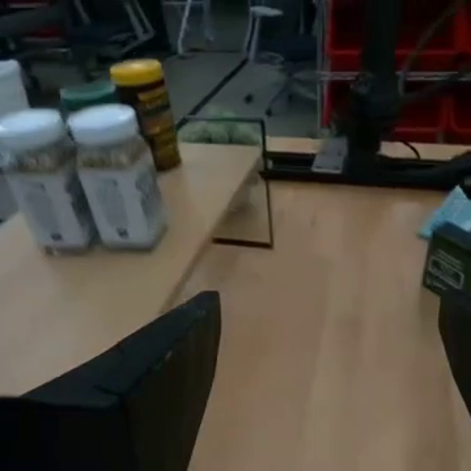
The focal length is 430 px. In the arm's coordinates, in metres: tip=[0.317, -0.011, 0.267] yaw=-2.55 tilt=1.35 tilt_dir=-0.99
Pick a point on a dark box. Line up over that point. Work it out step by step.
Dark box: at (455, 257)
Where the gripper would land: below the picture
Error right in the picture ≈ 0.163 m
Error up in the picture ≈ 0.286 m
Picture right, in the arm's axes = (cos(yaw), sin(yaw)) = (cos(-2.55), sin(-2.55)) = (-0.830, -0.558)
Picture up, in the arm's axes = (-sin(yaw), cos(yaw)) = (0.558, -0.830)
Move = error right * picture right + error up * picture up = 0.163 * (-0.830, -0.558) + 0.286 * (0.558, -0.830) = (0.024, -0.328) m
New position = tip + move = (0.317, -0.011) + (0.024, -0.328) = (0.341, -0.339) m
Distance to move = sqrt(0.024^2 + (-0.328)^2) = 0.329 m
Lined up already (within 0.02 m)? 0.329 >= 0.02, so no
